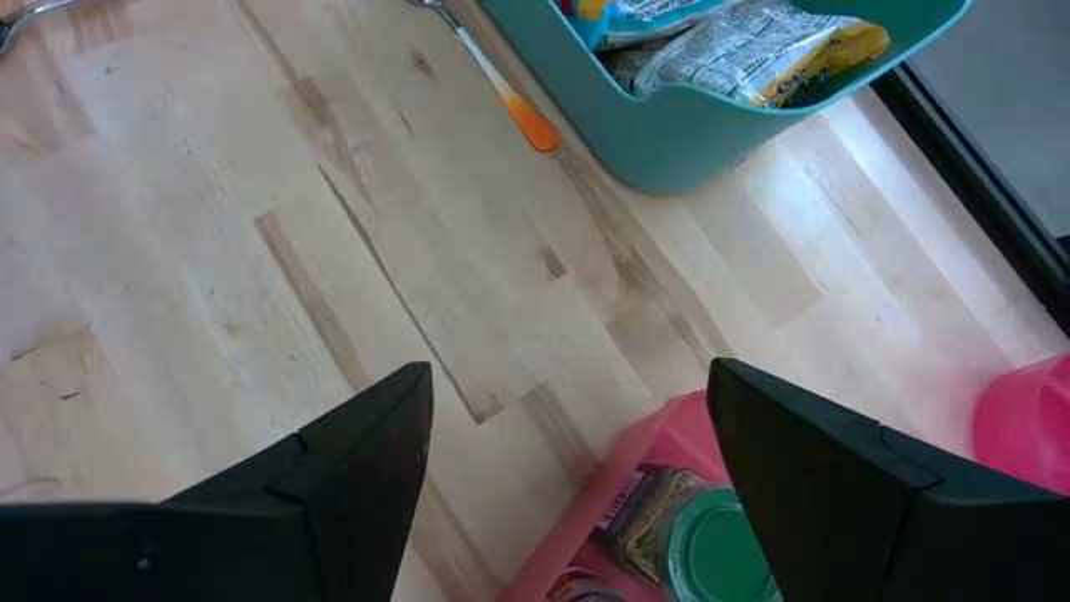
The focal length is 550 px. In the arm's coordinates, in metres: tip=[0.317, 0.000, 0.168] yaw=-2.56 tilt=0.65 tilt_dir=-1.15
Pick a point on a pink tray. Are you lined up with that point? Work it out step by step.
Pink tray: pixel (671, 437)
Spot straight below the gripper: (513, 429)
Gap right in the picture ≈ 0.067 m
Gap up in the picture ≈ -0.006 m
Picture right, in the arm's axes = (cos(yaw), sin(yaw)) = (cos(-2.56), sin(-2.56)) = (-0.836, -0.549)
Picture up, in the arm's axes = (-sin(yaw), cos(yaw)) = (0.549, -0.836)
Move = gap right × picture right + gap up × picture up = 0.067 × (-0.836, -0.549) + (-0.006) × (0.549, -0.836) = (-0.059, -0.032) m
New position = tip + move = (0.317, 0.000) + (-0.059, -0.032) = (0.258, -0.032) m
Distance to move = √((-0.059)² + (-0.032)²) = 0.067 m
Lined up (within 0.02 m)? 0.067 ≥ 0.02, so no
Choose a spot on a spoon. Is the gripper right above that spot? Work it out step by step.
Spoon: pixel (537, 127)
Spot straight below the gripper: (513, 429)
Gap right in the picture ≈ 0.013 m
Gap up in the picture ≈ 0.176 m
Picture right, in the arm's axes = (cos(yaw), sin(yaw)) = (cos(-2.56), sin(-2.56)) = (-0.836, -0.549)
Picture up, in the arm's axes = (-sin(yaw), cos(yaw)) = (0.549, -0.836)
Move = gap right × picture right + gap up × picture up = 0.013 × (-0.836, -0.549) + 0.176 × (0.549, -0.836) = (0.086, -0.154) m
New position = tip + move = (0.317, 0.000) + (0.086, -0.154) = (0.403, -0.154) m
Distance to move = √(0.086² + (-0.154)²) = 0.176 m
Lined up (within 0.02 m)? 0.176 ≥ 0.02, so no
